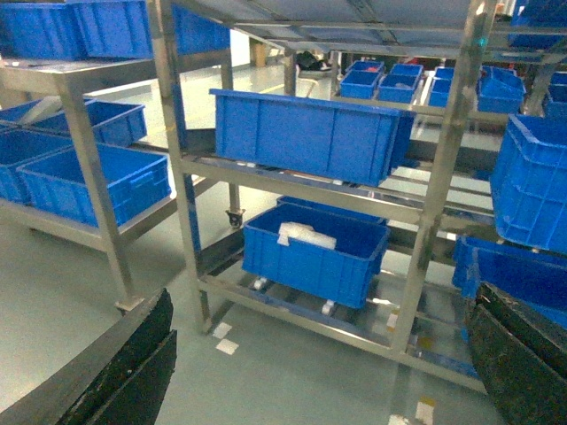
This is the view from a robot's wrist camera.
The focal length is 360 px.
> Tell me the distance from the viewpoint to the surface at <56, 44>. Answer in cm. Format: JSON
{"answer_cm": 123.1}
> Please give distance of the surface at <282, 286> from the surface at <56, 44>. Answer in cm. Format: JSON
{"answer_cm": 118.4}
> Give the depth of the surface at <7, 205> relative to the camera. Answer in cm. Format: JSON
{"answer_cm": 132.4}
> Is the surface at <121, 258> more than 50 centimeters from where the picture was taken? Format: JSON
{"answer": true}
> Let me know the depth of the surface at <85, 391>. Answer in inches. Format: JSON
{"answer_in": 2.6}
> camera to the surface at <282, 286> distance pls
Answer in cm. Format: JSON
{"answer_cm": 143.9}
